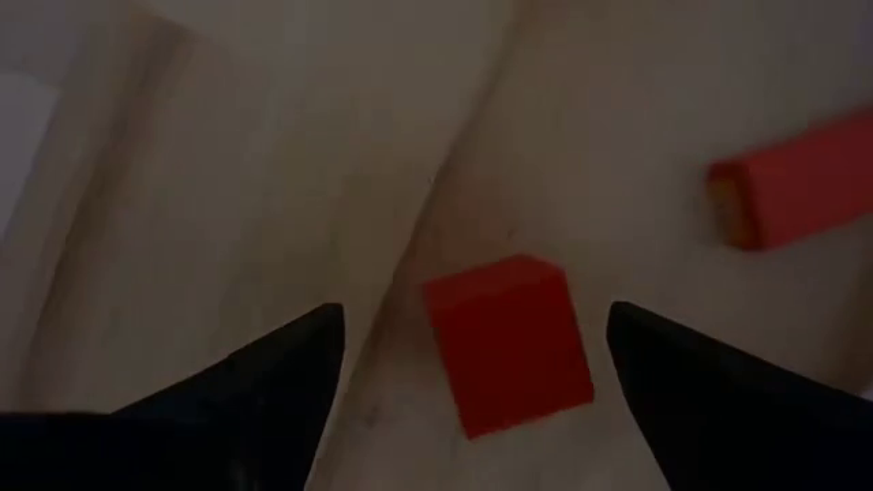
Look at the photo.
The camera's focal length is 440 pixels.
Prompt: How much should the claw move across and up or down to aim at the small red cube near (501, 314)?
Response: 3 millimetres right, 11 millimetres up

